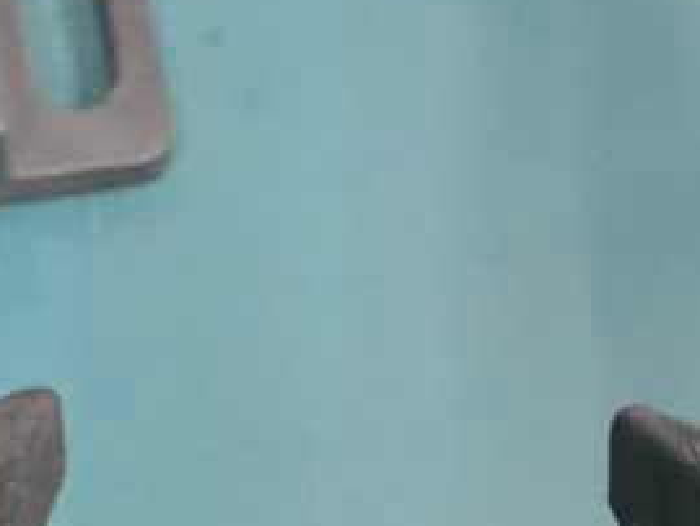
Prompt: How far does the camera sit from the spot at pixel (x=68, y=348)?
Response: It's roughly 30.4cm from the lens.

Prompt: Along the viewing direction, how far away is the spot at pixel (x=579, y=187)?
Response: Roughly 34.0cm from the viewpoint.

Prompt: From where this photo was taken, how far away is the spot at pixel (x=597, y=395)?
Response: It's roughly 32.2cm from the lens.

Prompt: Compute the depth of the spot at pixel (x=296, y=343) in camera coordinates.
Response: Roughly 31.4cm.

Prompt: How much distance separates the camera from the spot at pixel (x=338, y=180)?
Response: 32.9cm from the camera.

